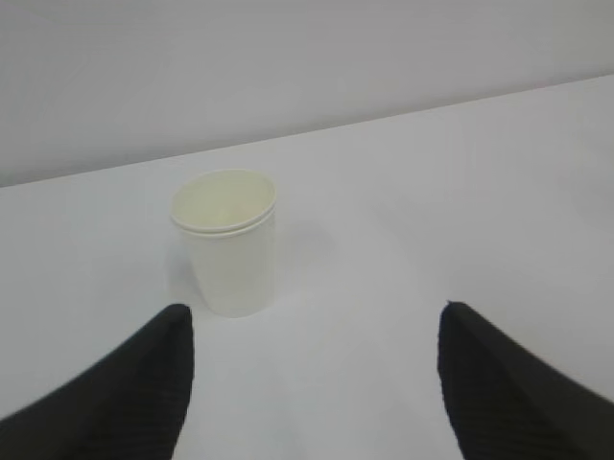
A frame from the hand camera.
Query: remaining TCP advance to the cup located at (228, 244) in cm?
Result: Projected onto the approach axis, the distance from the fingertips to the cup located at (228, 244) comes to 16.4 cm.
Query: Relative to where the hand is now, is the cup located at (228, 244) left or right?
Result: Relative to my fingers, the cup located at (228, 244) is on my left.
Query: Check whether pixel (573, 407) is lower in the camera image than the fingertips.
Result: Yes.
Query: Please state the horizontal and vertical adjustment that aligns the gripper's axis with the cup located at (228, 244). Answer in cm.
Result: The in-plane displacement from the gripper axis to the cup located at (228, 244) amounts to 5.2 cm left and 4.5 cm down.
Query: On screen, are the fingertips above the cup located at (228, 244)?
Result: No.
